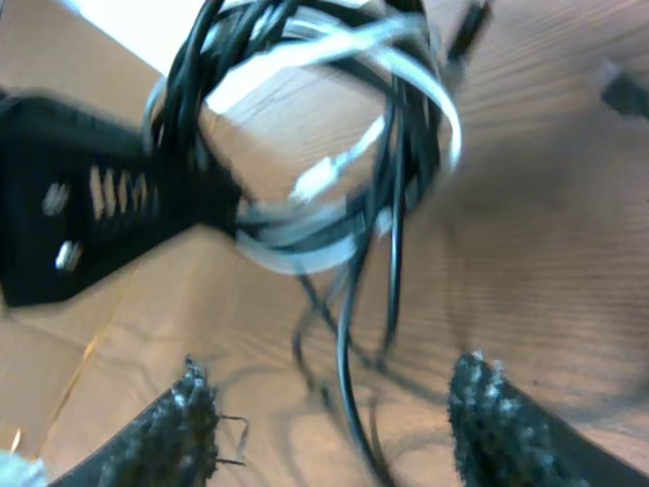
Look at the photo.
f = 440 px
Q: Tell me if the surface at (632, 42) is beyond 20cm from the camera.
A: Yes
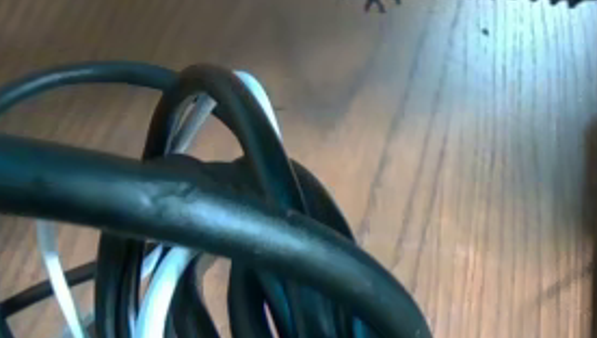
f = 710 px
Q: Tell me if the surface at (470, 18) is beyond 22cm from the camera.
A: Yes
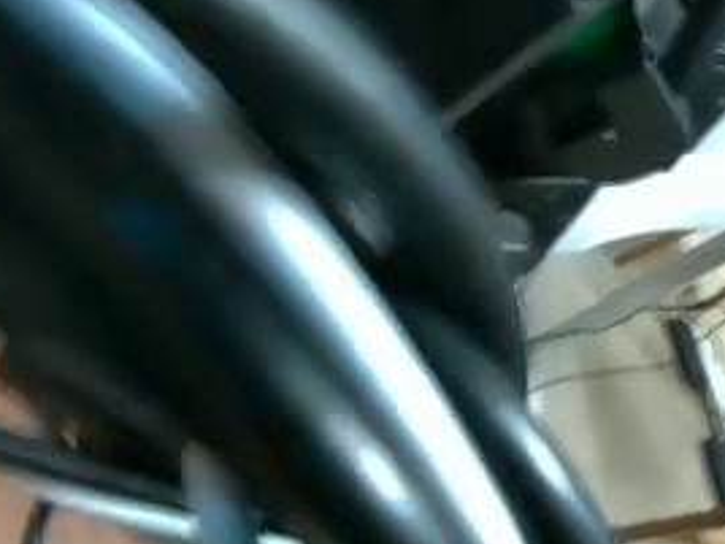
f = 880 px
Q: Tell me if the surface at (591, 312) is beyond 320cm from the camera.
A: No
